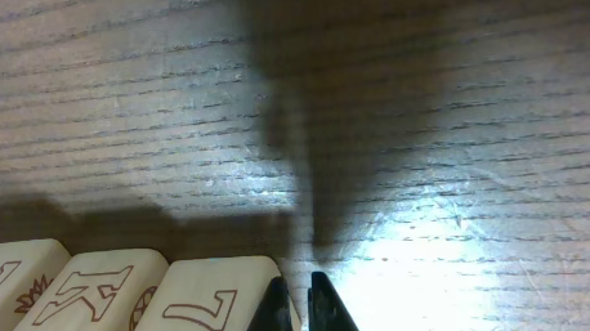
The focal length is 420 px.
Query: How far is point (x=71, y=148) from me, looking through this camera (centimetres)? A rough figure will do.
Result: 10 cm
Query: Distance from point (x=311, y=97) to point (x=71, y=148) (centimetres)? A rough figure will do.
Result: 6 cm
Query: what depth is point (x=311, y=97) at
Give it in centimetres. A rough figure will do.
Result: 8 cm
Query: Depth of point (x=314, y=117) from the viewer (centimetres)? A rough figure will do.
Result: 8 cm
Query: When you look at this picture and think about how far things are from the camera, which would you say is nearer, point (x=340, y=10) or point (x=38, y=117)?
Result: point (x=340, y=10)
Query: Distance of point (x=340, y=10) relative to point (x=135, y=122) (centimetres)? A rough figure will do.
Result: 5 cm
Query: In three-dimensional space, how far apart are point (x=116, y=307) and point (x=38, y=117) (centimetres)? A rough figure will do.
Result: 5 cm
Query: How far is point (x=116, y=307) from me, looking through this camera (centimetres)? A rough figure will do.
Result: 10 cm
